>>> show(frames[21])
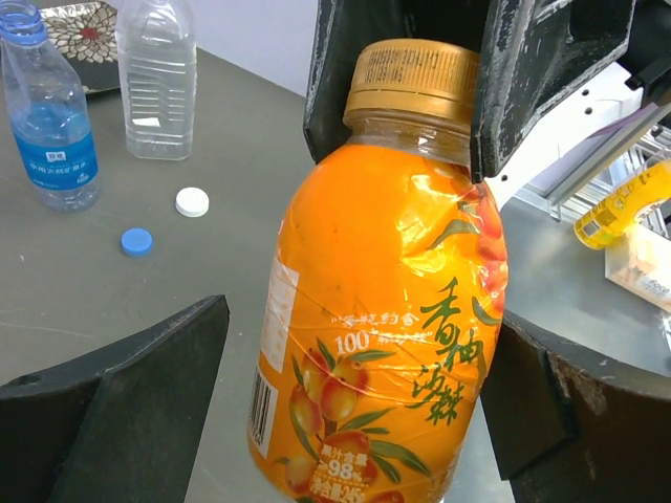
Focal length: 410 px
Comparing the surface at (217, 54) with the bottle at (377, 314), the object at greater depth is the surface at (217, 54).
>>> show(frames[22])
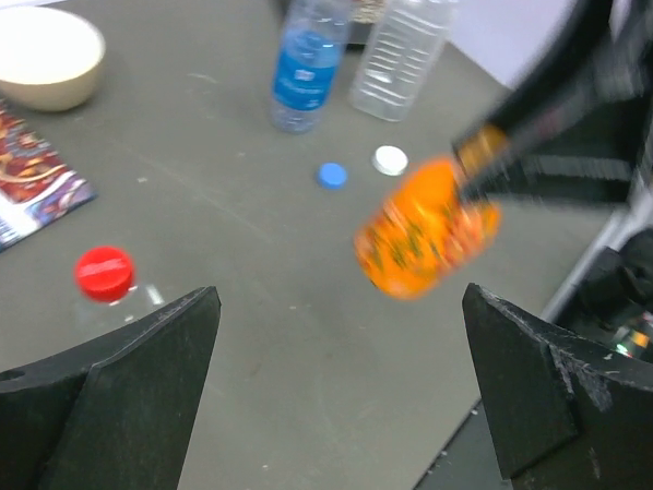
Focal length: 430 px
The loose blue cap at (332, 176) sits 51.0cm from the camera.
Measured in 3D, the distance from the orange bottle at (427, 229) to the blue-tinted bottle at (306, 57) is 28.2cm.
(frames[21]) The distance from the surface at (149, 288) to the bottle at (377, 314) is 42.5cm.
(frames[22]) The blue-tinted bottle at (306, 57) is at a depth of 44.3cm.
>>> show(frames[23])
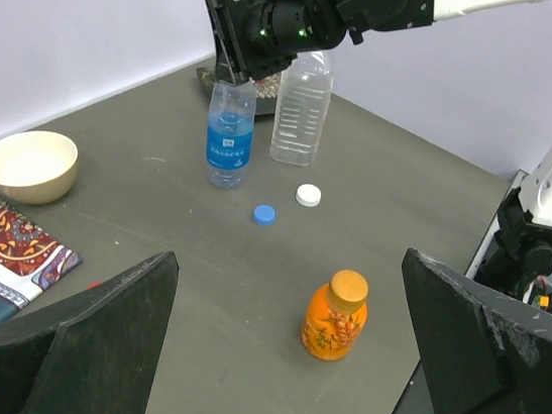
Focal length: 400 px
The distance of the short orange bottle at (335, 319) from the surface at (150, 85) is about 63.7cm.
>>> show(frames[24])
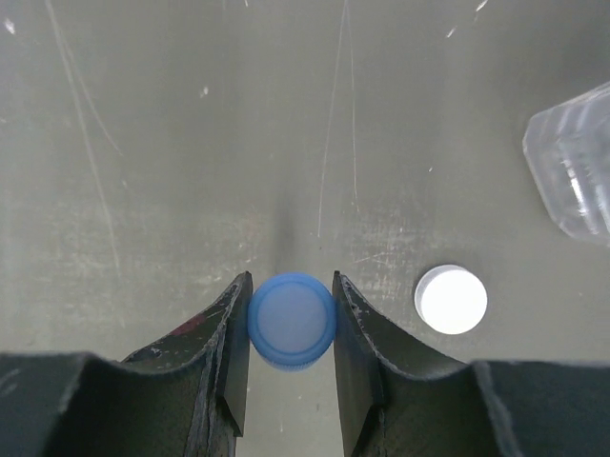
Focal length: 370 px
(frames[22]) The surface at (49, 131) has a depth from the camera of 45.6cm.
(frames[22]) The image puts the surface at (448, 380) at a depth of 42.8cm.
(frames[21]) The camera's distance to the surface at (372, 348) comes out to 8.8cm.
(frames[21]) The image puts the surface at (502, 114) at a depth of 8.4cm.
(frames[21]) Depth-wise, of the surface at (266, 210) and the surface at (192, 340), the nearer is the surface at (192, 340).
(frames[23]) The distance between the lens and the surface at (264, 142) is 73.4cm.
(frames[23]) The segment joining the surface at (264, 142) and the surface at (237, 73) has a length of 29.0cm.
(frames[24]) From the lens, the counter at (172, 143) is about 21.6cm away.
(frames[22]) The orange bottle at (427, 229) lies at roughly 24.6cm from the camera.
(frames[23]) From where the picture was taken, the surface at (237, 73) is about 44.7cm away.
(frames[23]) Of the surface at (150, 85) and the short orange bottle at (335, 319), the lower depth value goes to the short orange bottle at (335, 319).
